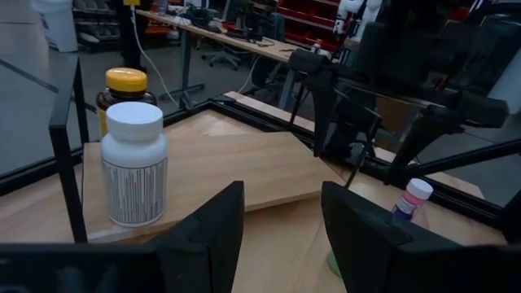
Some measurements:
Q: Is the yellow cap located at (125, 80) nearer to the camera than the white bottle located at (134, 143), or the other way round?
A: The white bottle is closest.
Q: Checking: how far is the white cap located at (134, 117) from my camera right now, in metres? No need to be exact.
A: Approximately 0.25 metres.
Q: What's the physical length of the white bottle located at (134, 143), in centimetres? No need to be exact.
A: Somewhere around 14 centimetres.
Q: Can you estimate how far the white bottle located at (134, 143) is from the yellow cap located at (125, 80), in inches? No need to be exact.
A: Roughly 4 inches in a straight line.
